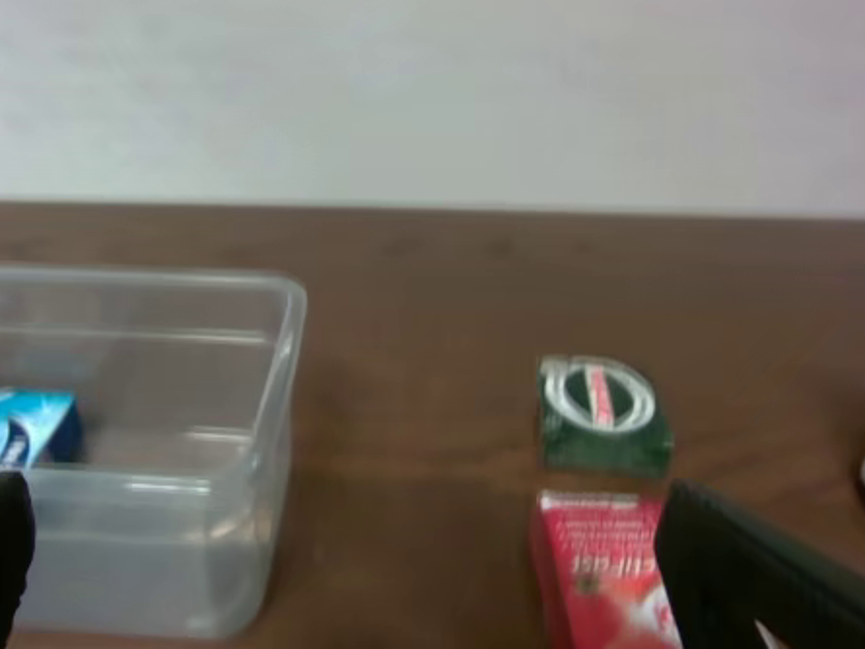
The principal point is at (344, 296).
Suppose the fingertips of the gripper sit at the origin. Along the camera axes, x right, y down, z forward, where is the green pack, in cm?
[13.0, 3.3, 21.6]
